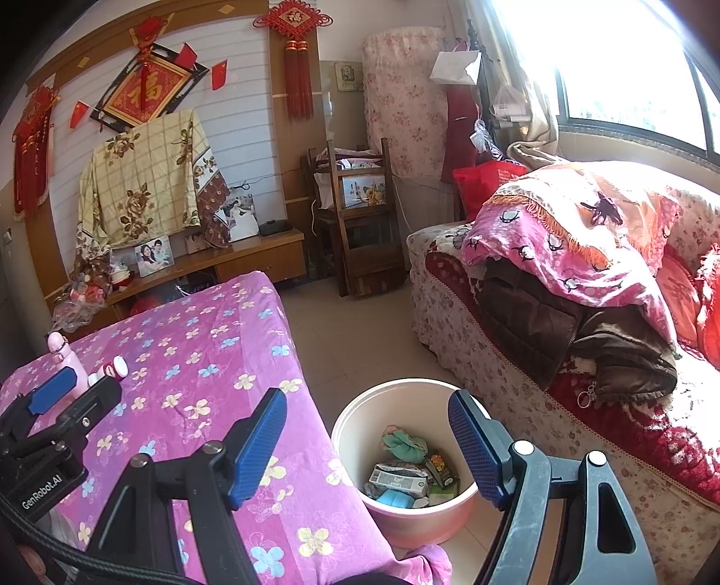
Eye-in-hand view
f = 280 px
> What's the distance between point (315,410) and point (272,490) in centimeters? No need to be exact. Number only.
14
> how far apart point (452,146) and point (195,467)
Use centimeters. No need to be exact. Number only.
163
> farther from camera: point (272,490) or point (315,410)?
point (315,410)
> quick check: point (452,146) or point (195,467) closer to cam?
point (195,467)
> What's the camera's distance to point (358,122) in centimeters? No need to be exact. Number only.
168
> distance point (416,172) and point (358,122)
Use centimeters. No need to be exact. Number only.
67
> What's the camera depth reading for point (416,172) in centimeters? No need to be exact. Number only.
152
